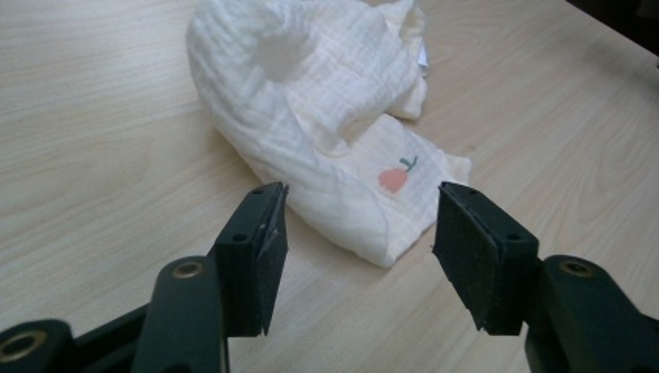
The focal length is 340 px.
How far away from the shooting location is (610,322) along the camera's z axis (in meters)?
0.053

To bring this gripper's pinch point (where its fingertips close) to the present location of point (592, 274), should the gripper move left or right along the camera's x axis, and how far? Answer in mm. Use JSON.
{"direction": "right", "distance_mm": 41}

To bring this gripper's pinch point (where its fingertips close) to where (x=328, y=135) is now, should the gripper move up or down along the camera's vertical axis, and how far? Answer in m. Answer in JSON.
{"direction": "up", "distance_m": 0.034}

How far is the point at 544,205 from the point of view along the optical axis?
0.707ft

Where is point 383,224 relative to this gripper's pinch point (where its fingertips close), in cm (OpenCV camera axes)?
(1.5, 1.0, 4.3)

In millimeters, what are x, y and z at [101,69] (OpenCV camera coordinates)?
(-132, -68, 194)

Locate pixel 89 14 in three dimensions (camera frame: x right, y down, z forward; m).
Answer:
(-0.156, -0.111, 0.217)

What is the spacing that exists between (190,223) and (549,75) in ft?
1.135

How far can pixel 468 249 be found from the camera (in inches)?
3.21

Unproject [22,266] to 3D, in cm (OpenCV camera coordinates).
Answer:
(-11.8, 3.1, 12.9)

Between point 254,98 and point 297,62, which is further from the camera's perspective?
point 297,62

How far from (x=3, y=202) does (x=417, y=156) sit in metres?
0.201

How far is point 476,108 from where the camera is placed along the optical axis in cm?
26.0

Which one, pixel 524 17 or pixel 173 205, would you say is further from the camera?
pixel 524 17

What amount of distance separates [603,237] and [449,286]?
0.125 metres

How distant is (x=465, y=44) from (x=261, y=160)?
26.3 centimetres

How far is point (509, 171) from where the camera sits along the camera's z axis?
0.741 ft

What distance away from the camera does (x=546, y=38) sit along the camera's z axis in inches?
14.64

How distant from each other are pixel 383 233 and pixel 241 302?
3.70 inches

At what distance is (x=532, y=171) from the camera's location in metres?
0.232

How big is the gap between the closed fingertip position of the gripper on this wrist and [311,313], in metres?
0.059

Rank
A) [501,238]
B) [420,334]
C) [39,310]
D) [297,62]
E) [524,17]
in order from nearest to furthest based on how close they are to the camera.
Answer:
[501,238], [39,310], [420,334], [297,62], [524,17]

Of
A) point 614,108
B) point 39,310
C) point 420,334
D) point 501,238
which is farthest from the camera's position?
point 614,108

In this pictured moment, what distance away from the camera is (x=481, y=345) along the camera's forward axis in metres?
0.154

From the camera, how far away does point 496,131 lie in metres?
0.249

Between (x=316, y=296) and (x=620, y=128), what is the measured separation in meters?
0.319

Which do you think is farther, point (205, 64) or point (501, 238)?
point (205, 64)
